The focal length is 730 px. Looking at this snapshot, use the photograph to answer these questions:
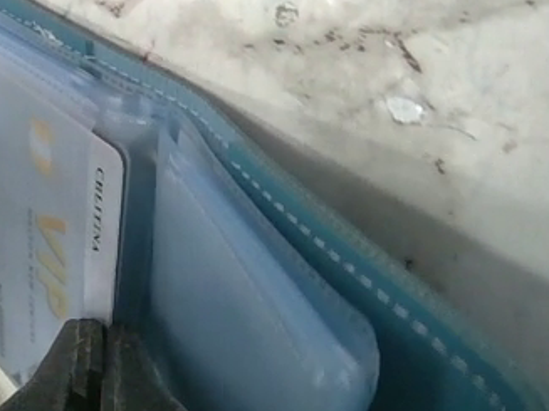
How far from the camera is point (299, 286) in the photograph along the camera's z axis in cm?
10.0

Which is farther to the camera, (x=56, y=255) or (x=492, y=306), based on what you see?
(x=56, y=255)

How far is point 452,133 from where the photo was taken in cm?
10.1

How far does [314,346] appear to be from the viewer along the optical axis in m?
0.096

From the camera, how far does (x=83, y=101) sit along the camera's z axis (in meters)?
0.129

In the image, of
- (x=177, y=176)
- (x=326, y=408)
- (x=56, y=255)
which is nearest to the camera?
(x=326, y=408)

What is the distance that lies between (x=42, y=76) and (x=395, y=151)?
0.229 ft

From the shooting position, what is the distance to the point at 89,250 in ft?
0.449

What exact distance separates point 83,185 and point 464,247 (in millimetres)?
68

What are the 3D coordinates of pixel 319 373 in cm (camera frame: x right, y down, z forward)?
(0.5, 2.2, 9.6)

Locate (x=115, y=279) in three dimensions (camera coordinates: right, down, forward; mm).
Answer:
(-30, 14, 132)

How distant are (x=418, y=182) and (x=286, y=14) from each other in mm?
32

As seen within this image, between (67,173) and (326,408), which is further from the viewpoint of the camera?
(67,173)

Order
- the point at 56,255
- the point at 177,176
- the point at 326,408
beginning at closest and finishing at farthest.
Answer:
the point at 326,408 → the point at 177,176 → the point at 56,255

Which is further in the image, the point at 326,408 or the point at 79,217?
the point at 79,217

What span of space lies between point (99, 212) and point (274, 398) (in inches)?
1.96

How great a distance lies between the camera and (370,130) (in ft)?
0.355

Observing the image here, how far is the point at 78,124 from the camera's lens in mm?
130

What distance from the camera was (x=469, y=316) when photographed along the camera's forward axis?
0.348 ft

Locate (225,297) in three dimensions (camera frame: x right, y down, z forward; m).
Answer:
(-0.008, 0.014, 0.112)

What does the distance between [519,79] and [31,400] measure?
7.4cm

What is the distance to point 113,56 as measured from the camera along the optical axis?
0.133m

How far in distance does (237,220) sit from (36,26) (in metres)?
0.068
